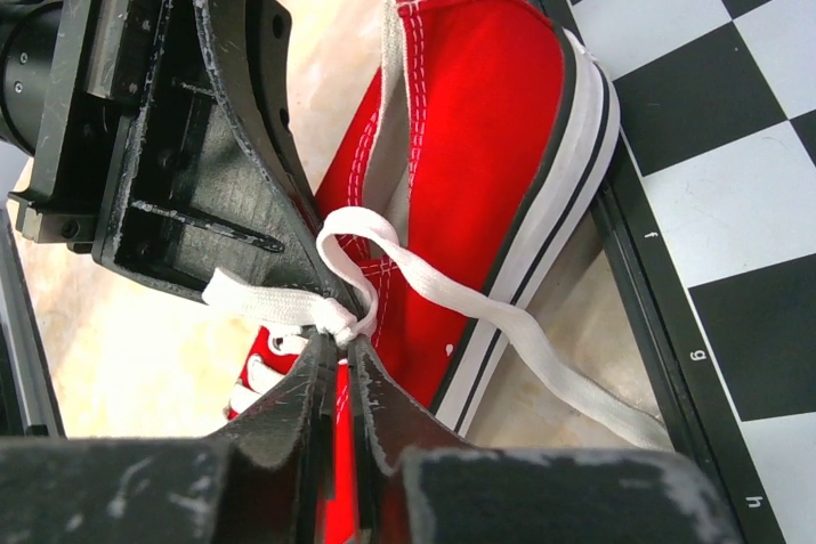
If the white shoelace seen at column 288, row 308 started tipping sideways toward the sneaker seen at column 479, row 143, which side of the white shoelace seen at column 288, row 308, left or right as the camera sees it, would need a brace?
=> right
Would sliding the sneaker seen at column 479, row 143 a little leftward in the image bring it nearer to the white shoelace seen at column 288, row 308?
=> yes
